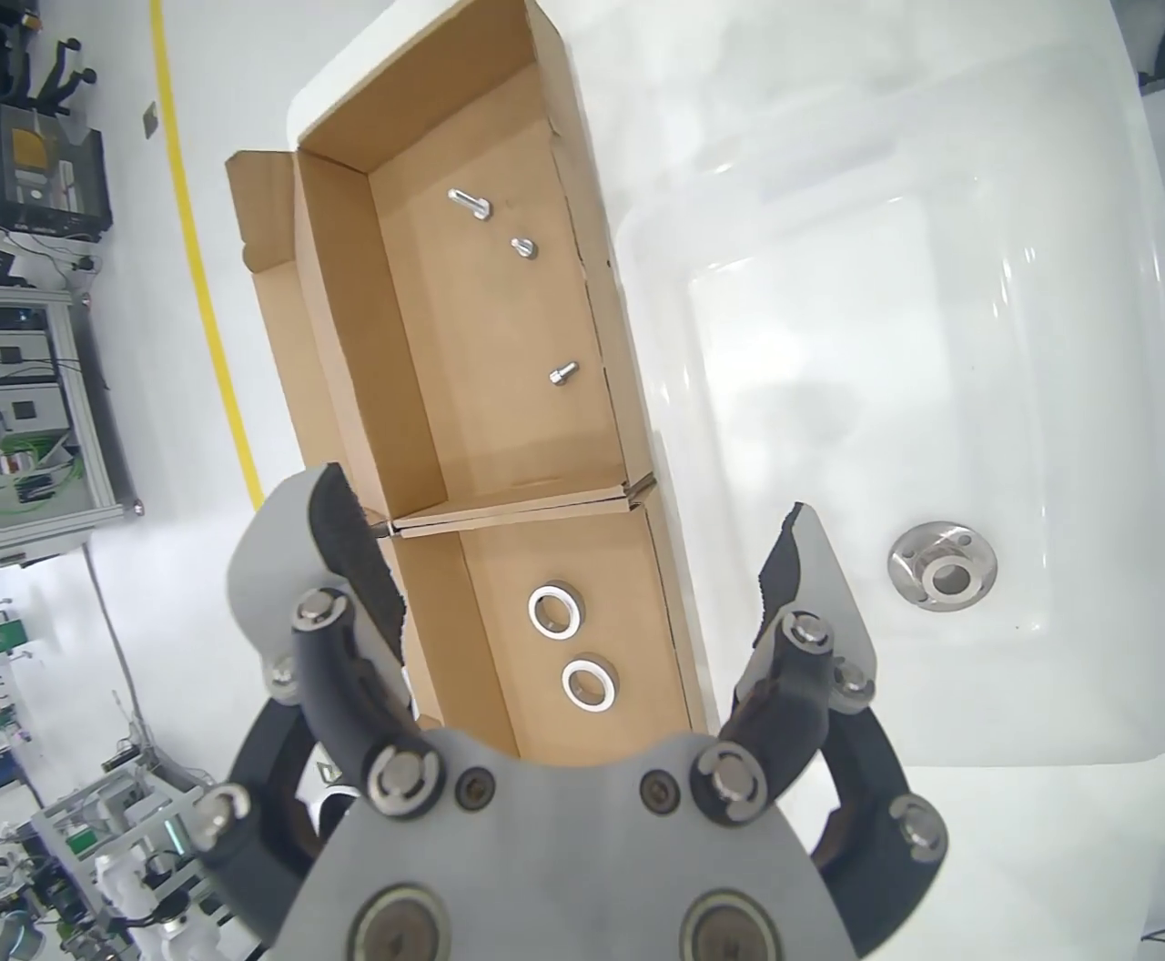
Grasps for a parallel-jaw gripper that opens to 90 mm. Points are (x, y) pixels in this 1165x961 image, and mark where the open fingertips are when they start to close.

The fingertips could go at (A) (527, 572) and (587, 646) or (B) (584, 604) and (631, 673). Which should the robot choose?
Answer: A

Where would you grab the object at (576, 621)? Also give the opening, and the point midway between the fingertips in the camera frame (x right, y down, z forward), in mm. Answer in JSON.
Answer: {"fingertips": [[530, 580], [586, 638]], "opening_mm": 70, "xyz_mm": [-9, 108, 385]}

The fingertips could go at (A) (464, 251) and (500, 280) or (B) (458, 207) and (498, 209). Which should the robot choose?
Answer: B

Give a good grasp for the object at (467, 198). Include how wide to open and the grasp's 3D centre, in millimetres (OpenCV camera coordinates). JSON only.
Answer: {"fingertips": [[457, 209], [499, 202]], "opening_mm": 40, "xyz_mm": [-70, -217, 330]}

